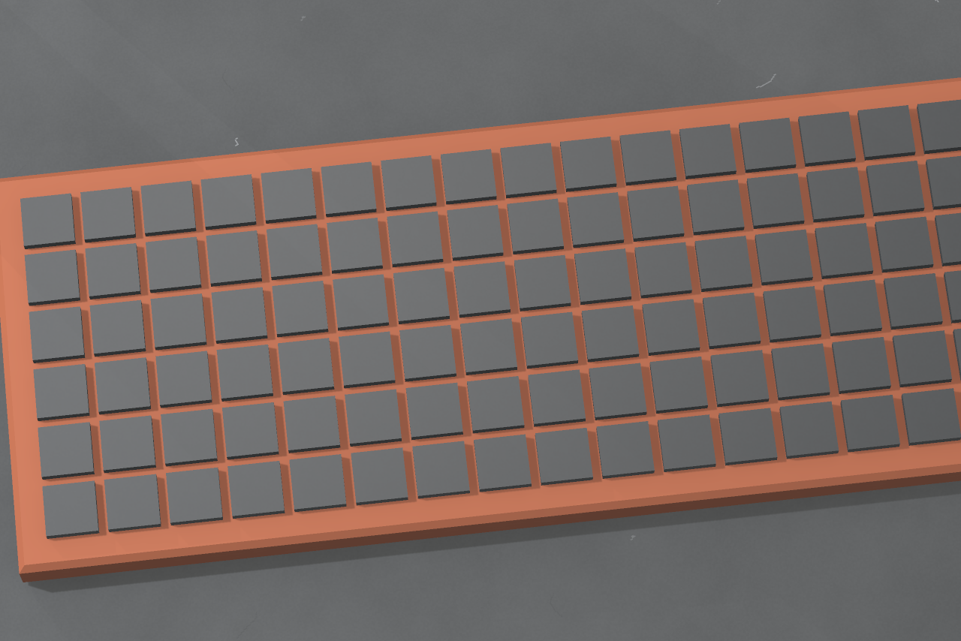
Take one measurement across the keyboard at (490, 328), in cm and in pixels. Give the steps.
True size ≈ 13.1 cm
Opposite edges: (469, 129), (511, 528)
Size in the image = √((511 − 469)² + (528 − 129)²) = 401 px
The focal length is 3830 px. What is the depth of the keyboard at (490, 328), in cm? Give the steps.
Distance from the camera = focal length × true size / size in the image = 3830 × 13.1 / 401 = 125.1 cm
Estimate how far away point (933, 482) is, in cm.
118.5
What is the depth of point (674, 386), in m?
1.182
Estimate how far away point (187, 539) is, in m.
1.170
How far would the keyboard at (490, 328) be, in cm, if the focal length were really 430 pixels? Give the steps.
Distance from the camera = focal length × true size / size in the image = 430 × 13.1 / 401 = 14.0 cm
